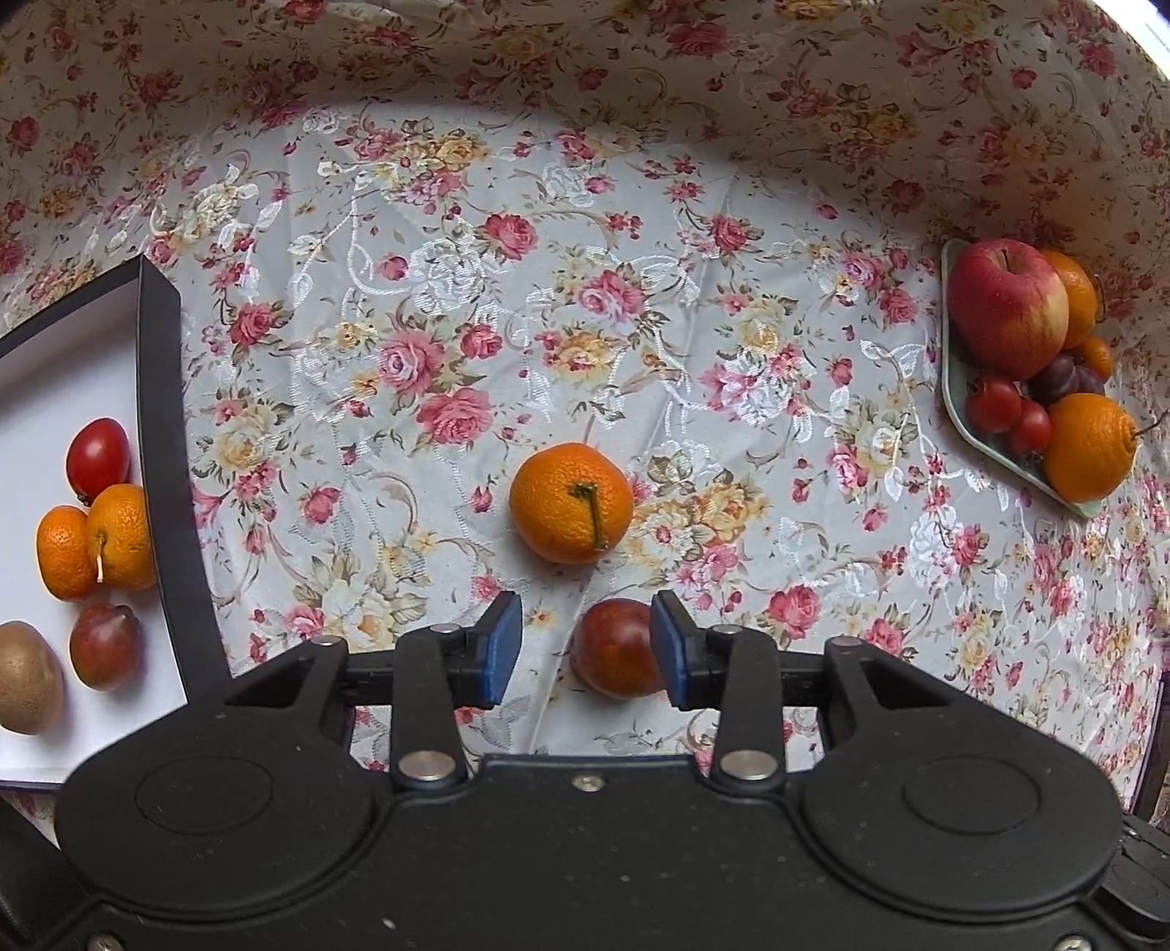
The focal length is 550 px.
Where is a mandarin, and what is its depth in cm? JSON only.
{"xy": [572, 503], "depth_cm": 18.1}
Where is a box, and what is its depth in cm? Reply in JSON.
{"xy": [158, 440], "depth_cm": 16.2}
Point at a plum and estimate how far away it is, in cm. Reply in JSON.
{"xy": [613, 648], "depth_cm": 17.5}
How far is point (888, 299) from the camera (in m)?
0.26
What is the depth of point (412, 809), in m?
0.05
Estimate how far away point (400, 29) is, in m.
0.20
